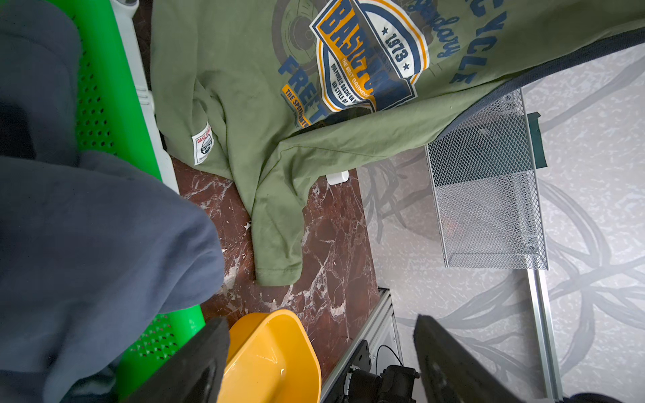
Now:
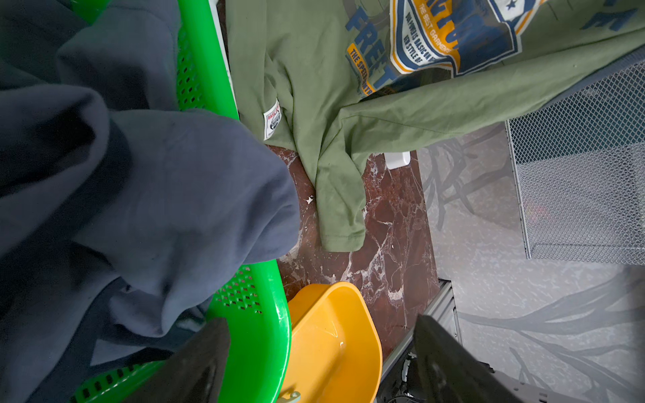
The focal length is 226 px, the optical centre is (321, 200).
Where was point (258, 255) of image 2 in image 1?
[176, 302]
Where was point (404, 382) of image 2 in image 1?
[346, 395]
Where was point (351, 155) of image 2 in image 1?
[292, 182]
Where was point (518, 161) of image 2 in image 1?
[436, 184]
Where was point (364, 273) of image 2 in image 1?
[306, 293]
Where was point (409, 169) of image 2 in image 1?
[350, 188]
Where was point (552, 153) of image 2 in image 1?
[460, 178]
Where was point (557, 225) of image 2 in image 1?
[466, 237]
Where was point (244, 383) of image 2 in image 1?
out of view
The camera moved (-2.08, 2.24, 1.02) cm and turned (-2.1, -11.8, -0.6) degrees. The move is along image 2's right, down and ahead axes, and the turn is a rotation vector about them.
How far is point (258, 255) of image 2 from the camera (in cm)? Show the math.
Same point in image 1: (176, 302)
Lens distortion: small, but non-square pixels can throw off triangulation
Estimated depth ≈ 16.6 cm
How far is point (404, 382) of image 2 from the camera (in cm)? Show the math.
Same point in image 1: (346, 395)
Lens distortion: small, but non-square pixels can throw off triangulation
Estimated depth ≈ 44.0 cm
